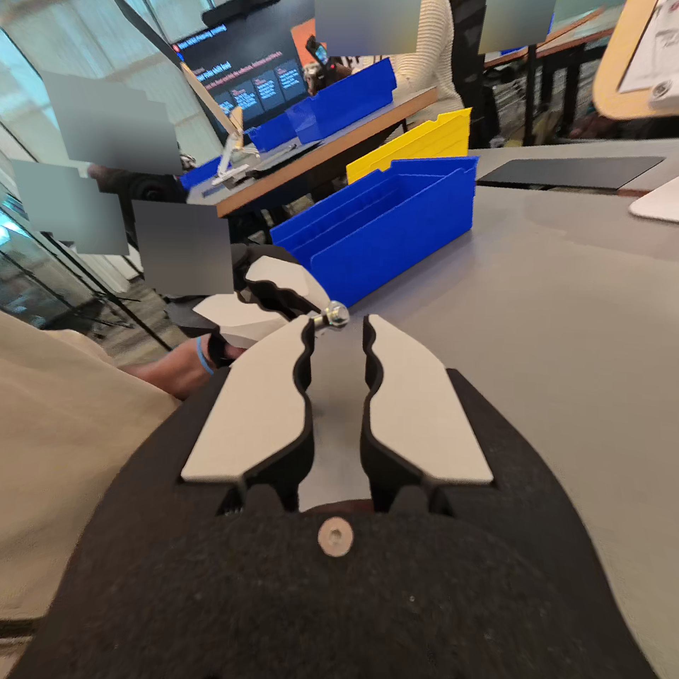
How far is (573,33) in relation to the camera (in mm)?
1864

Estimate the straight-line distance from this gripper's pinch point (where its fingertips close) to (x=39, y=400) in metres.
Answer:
0.26

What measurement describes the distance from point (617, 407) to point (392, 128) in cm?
85.1

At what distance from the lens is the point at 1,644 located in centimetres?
14.2

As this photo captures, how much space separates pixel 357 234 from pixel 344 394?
0.669 ft

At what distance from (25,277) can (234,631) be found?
491.1 cm

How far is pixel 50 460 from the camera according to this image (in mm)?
204

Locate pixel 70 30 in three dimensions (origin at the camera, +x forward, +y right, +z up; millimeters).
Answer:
(3158, -2977, 3424)

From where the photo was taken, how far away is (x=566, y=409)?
0.724 feet

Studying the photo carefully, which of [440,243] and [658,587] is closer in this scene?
[658,587]

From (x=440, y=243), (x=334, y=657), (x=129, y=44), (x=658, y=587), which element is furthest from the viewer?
(x=129, y=44)

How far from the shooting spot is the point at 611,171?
1.437 feet

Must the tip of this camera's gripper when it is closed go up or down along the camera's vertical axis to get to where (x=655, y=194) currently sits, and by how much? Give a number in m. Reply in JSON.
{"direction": "up", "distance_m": 0.171}

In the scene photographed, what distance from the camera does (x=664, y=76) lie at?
0.862 feet

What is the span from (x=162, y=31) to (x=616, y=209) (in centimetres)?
531.4

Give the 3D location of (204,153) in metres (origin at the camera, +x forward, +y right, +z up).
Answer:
(3.992, -1.891, 2.604)

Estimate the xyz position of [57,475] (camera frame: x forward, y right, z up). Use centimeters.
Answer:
(20.0, -19.9, -9.6)

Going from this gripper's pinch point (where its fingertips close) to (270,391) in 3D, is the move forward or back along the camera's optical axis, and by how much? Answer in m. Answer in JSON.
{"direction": "back", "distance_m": 0.060}

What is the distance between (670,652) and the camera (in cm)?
13.1

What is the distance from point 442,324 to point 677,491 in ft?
0.70

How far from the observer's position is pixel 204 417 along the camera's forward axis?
7.6 centimetres

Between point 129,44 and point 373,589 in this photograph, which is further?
point 129,44

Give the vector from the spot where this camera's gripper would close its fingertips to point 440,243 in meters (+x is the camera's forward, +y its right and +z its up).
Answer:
(0.302, 0.158, 0.141)

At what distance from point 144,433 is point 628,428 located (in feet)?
1.30

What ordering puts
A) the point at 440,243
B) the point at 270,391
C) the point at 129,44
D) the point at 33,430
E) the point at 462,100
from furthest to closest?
the point at 129,44
the point at 462,100
the point at 440,243
the point at 33,430
the point at 270,391

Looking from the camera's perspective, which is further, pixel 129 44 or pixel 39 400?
pixel 129 44

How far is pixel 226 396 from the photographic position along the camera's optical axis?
8.2cm
